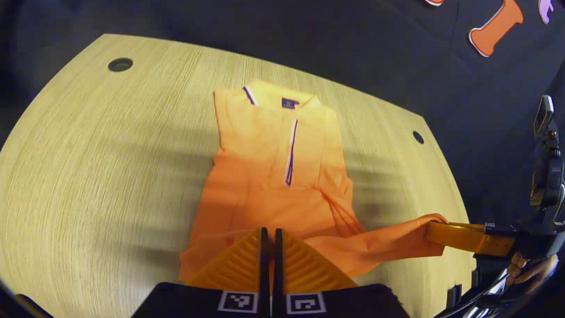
| the spot at (309, 161) depth value (cm) | 37 |
| dist the spot at (309, 161) to the spot at (243, 171) (cm) | 12 |
| true distance the spot at (442, 171) to the spot at (165, 232) (cm) | 72 |
| camera-to-spot at (243, 171) distance (cm) | 32 |
| the spot at (442, 171) depth estimate (cm) | 56 |
